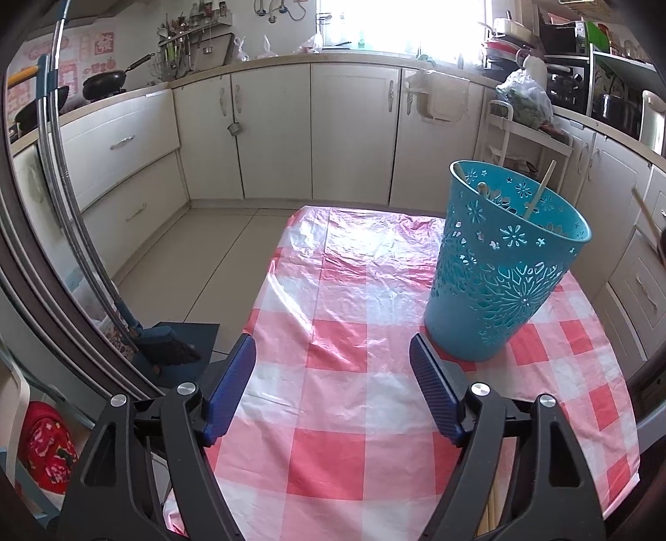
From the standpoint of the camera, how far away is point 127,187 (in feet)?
2.62

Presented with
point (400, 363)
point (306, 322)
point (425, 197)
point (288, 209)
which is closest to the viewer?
point (400, 363)

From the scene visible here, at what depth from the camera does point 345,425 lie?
17.5cm

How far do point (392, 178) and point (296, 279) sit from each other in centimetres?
96.6

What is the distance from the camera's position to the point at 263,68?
2.669ft

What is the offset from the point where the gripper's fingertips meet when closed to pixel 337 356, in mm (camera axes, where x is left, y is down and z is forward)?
(-6, 43, 93)

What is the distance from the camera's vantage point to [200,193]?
126.8 centimetres

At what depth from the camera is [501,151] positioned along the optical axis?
727 millimetres

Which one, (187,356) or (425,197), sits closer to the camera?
(187,356)

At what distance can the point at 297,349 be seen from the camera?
0.23m

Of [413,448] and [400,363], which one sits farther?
[400,363]

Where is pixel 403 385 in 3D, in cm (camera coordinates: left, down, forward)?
(-6.3, 10.1, 20.2)

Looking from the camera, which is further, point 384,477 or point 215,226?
point 215,226

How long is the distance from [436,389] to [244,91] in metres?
1.23

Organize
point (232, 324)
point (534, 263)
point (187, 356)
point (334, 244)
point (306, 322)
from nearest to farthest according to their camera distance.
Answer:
point (534, 263) < point (306, 322) < point (334, 244) < point (187, 356) < point (232, 324)

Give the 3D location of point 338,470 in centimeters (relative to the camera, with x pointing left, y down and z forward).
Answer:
(-0.5, 14.5, 14.6)

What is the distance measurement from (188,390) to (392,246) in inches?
12.75

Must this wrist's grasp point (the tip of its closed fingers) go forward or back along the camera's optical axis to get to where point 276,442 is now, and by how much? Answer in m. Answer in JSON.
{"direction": "forward", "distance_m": 0.029}

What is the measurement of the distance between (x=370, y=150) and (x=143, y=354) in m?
1.11

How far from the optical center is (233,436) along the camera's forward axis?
0.522 ft

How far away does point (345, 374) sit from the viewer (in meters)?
0.21

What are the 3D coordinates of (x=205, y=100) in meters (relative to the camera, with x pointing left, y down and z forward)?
(0.593, -0.803, 0.905)

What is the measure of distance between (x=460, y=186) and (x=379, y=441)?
7.69 inches

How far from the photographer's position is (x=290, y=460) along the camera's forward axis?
14.9cm

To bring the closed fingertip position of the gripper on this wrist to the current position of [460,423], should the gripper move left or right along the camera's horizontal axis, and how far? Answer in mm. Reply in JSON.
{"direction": "right", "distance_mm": 40}

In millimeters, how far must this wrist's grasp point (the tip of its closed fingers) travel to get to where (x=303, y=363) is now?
102

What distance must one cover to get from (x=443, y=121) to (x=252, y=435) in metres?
1.17
